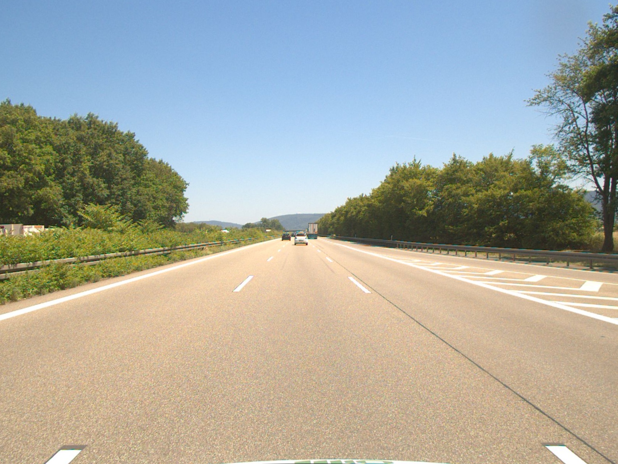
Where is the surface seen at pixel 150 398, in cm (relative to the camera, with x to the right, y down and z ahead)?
(-146, 146, 575)

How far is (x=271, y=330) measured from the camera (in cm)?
988

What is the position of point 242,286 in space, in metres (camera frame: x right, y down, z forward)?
(-1.90, 1.47, 17.85)

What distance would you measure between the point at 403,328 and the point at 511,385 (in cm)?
375

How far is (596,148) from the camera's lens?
44.2m

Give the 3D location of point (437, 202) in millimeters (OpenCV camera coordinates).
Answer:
(14105, -3113, 68312)

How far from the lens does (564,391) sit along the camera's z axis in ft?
20.2

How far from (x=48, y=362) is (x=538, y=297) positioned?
38.9 ft

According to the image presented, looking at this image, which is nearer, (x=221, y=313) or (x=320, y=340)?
(x=320, y=340)

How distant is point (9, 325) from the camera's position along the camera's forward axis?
396 inches

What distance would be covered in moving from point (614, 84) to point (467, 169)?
28.0 meters

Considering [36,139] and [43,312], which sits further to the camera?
[36,139]

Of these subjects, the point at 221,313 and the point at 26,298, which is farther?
the point at 26,298

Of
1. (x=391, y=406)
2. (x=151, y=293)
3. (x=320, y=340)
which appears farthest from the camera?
(x=151, y=293)

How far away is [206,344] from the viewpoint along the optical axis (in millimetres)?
8587

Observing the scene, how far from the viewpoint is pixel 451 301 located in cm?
1426

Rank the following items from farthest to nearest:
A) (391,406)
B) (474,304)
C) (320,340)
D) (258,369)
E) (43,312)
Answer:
(474,304) > (43,312) > (320,340) > (258,369) > (391,406)

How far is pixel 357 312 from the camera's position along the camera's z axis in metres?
12.2

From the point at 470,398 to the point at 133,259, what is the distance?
64.4ft

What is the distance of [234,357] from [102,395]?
2130 mm

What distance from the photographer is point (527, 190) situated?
57.9m

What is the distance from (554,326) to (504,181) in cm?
5382

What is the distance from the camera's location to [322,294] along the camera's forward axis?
614 inches
